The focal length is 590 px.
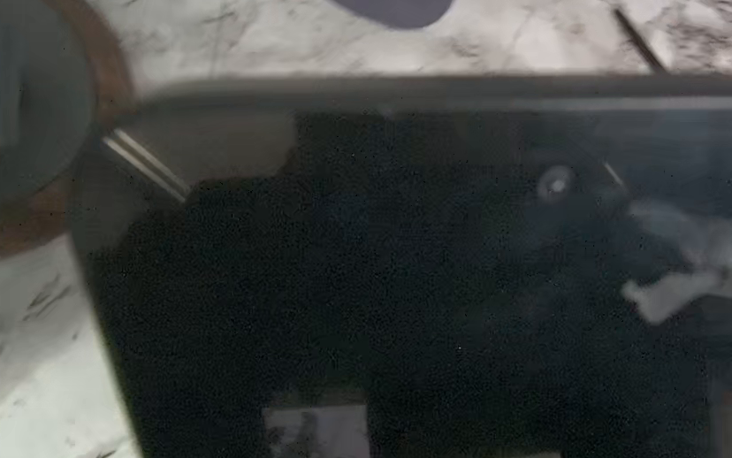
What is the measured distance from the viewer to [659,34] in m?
0.318

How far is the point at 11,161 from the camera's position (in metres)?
0.190

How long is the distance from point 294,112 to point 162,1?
194mm

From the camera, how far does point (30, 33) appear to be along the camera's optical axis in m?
0.198

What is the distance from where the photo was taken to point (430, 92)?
0.173 feet

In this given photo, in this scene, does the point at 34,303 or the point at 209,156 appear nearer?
the point at 209,156

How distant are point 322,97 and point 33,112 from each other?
0.558 ft

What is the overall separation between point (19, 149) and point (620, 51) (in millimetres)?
271

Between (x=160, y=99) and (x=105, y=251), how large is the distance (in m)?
0.014

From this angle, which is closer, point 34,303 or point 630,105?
point 630,105

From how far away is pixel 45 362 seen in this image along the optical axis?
0.189 meters

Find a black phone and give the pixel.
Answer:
(450, 263)

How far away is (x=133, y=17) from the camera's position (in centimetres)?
22.0

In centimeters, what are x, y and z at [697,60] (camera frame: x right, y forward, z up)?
(19.6, 32.7, 9.2)

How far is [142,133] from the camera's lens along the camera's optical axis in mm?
55

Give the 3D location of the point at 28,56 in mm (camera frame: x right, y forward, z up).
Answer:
(-98, 196, 48)

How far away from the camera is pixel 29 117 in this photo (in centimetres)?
19.4
